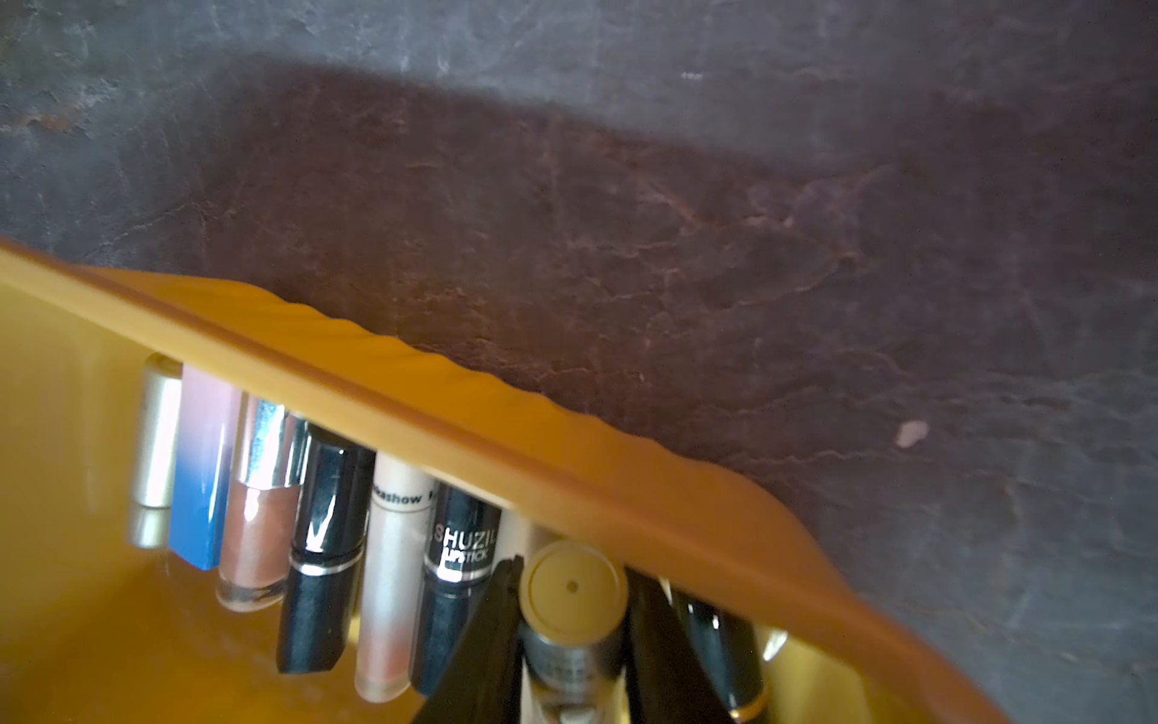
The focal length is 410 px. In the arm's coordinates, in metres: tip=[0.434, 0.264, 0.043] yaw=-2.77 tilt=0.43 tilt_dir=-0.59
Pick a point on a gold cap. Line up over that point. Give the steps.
Gold cap: pixel (572, 588)
Spot straight below the gripper: (573, 585)
Gap right in the picture ≈ 0.005 m
Gap up in the picture ≈ 0.013 m
Picture right, in the arm's axes = (cos(yaw), sin(yaw)) = (cos(-2.77), sin(-2.77)) = (-0.932, -0.363)
Picture up, in the arm's axes = (-sin(yaw), cos(yaw)) = (0.363, -0.932)
Move = gap right * picture right + gap up * picture up = 0.005 * (-0.932, -0.363) + 0.013 * (0.363, -0.932) = (0.000, -0.014) m
Goal = tip + move = (0.434, 0.264) + (0.000, -0.014) = (0.434, 0.250) m
Distance to move = sqrt(0.000^2 + (-0.014)^2) = 0.014 m
Lined up already (within 0.02 m)? 0.014 < 0.02, so yes
